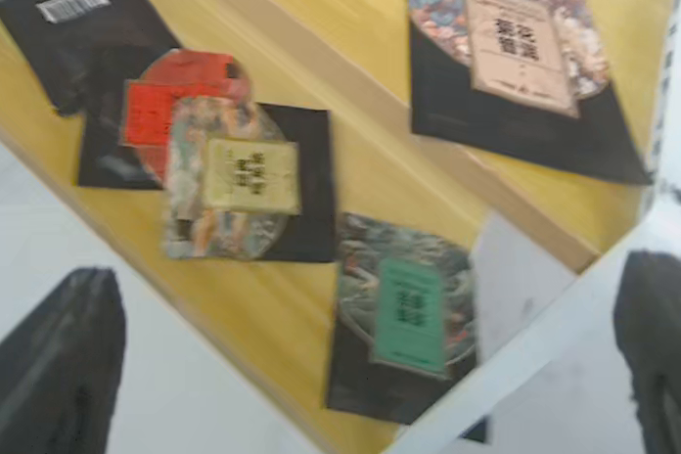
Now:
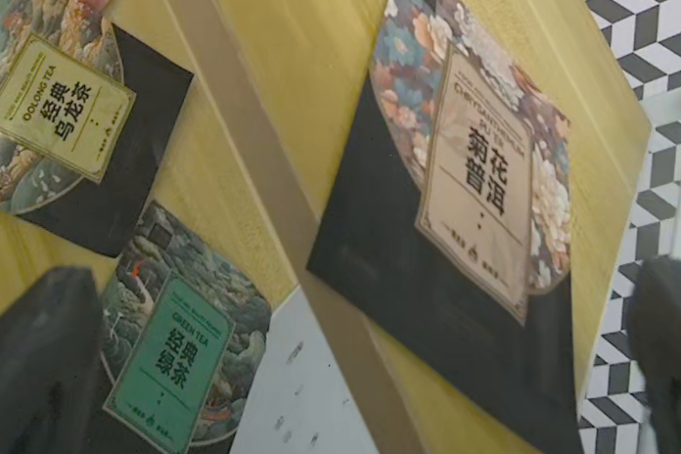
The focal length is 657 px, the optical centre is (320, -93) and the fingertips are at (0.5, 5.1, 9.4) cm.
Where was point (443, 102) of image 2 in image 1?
[469, 12]
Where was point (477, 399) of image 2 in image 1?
[561, 168]
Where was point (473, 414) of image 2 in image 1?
[560, 176]
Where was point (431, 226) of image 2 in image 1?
[486, 84]
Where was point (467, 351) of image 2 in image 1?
[541, 144]
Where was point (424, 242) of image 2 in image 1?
[484, 94]
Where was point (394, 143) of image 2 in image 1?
[442, 48]
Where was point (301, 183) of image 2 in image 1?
[391, 94]
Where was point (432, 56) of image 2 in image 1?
out of view
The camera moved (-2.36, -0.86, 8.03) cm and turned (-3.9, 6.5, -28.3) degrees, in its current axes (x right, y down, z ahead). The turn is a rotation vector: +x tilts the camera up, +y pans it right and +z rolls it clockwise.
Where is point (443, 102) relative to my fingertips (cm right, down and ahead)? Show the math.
Match in image 1: (469, 12)
Lens distortion: small
Without the rotation = (469, 12) rotated by (3.9, -6.5, 28.3) degrees = (339, 6)
Shift in x = 339 - 443 = -104 px
Pixels from centre = 339 - 320 = 19 px
Depth = (focal length * move right - pixels from centre * move ahead) / shift = (657 * (-2.36) - 19 * 8.03) / (-104) = (-1550.52 - 152.57) / (-104) = -1703.09 / (-104) = 16.4 cm
Right of the camera ≈ 3.0 cm
Down from the camera ≈ 4.5 cm
From the fingertips = (right, down, depth) - fingertips = (3.0, 4.5, 16.4) - (0.5, 5.1, 9.4) = (2.5, -0.6, 7.0) cm
Between the fingers? no
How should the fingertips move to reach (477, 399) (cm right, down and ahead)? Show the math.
Match in image 1: (561, 168)
Lens distortion: small
Without the rotation = (561, 168) rotated by (3.9, -6.5, 28.3) degrees = (345, 174)
Shift in y = 174 - 399 = -225 px
Pixels from centre = 174 - (-93) = 267 px
Depth = (focal length * move down - pixels from centre * move ahead) / shift = (657 * (-0.86) - 267 * 8.03) / (-225) = (-565.02 - 2144.01) / (-225) = -2709.03 / (-225) = 12.0 cm
Right of the camera ≈ 2.8 cm
Down from the camera ≈ 8.4 cm
From the fingertips = (right, down, depth) - fingertips = (2.8, 8.4, 12.0) - (0.5, 5.1, 9.4) = (2.3, 3.3, 2.6) cm
Between the fingers? no
